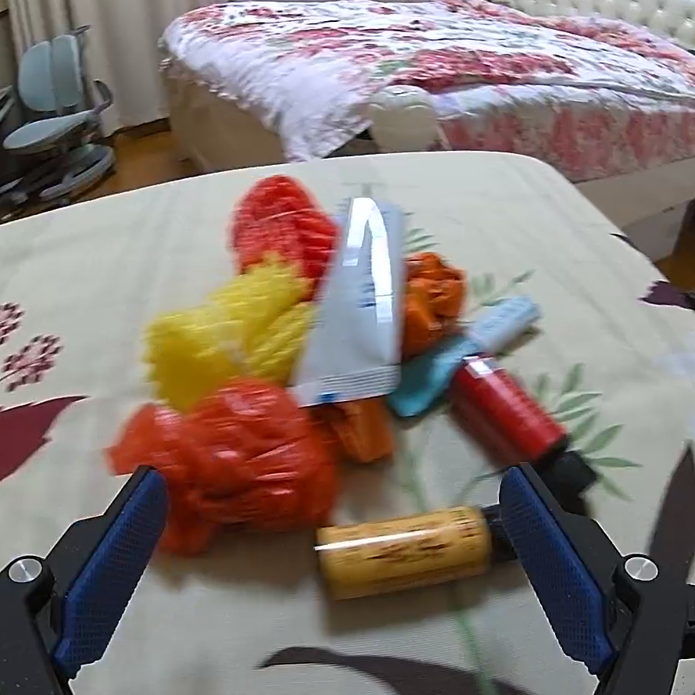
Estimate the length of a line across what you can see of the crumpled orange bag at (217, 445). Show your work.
Real span ≈ 4.2 cm
Edge pixels: (205, 397), (239, 528)
Apparent span = √((239 − 205)² + (528 − 397)²) = 135 px
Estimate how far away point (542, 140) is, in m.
0.732
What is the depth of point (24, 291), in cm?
28.1
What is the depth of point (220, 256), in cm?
28.8
